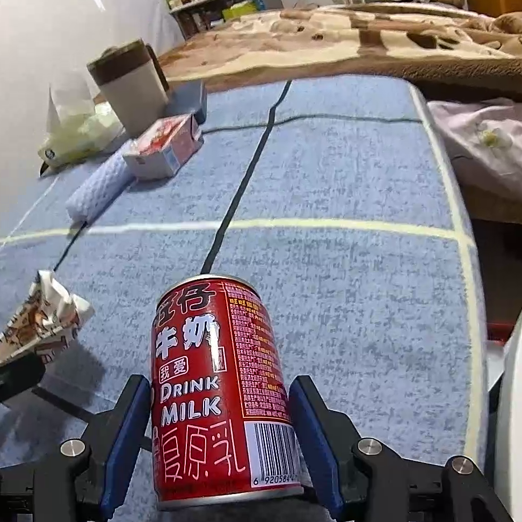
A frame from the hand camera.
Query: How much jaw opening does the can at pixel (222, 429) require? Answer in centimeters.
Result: About 4.5 cm.
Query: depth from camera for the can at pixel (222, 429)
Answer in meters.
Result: About 0.093 m from the camera.
